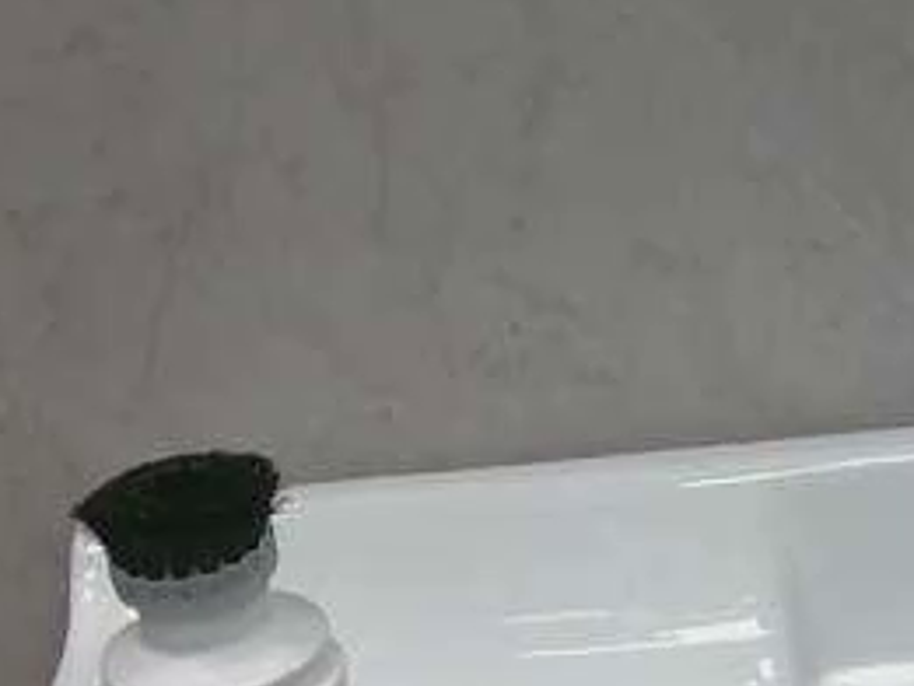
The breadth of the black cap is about 27 mm.
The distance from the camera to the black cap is 203 mm.
